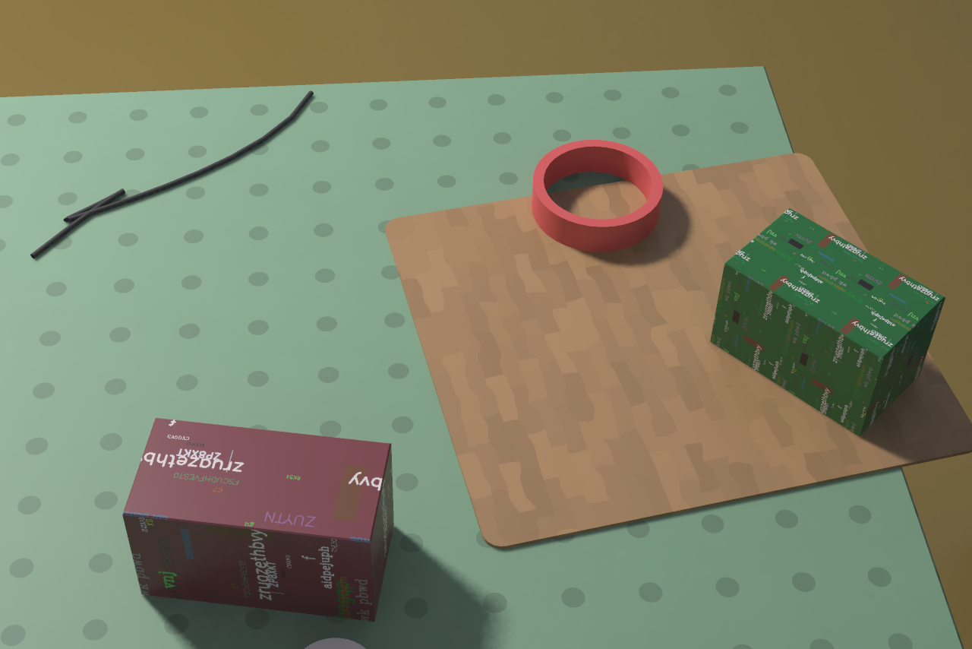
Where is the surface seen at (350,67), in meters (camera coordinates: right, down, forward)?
(-0.199, -0.377, 2.340)

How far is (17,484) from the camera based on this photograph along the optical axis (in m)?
0.957

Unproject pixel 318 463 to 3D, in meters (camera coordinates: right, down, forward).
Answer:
(-0.092, 0.076, 0.875)

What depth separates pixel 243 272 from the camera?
1.083 meters

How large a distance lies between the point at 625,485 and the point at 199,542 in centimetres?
26.1

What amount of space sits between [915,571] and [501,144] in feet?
1.455

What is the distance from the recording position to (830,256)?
3.270 ft

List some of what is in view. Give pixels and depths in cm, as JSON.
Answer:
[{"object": "box", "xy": [825, 320], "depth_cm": 95.9}]

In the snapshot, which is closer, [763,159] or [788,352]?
[788,352]

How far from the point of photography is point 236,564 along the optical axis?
0.871m

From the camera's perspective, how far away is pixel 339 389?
1.014 m

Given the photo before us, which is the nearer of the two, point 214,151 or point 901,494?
point 901,494

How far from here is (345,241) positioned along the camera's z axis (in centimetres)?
110.6

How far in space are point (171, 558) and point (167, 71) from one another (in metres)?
1.560

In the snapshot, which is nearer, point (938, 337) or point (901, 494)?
point (901, 494)

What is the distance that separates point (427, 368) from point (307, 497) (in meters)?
0.189

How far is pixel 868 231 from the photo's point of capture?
2125 mm

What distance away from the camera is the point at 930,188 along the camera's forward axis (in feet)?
7.176
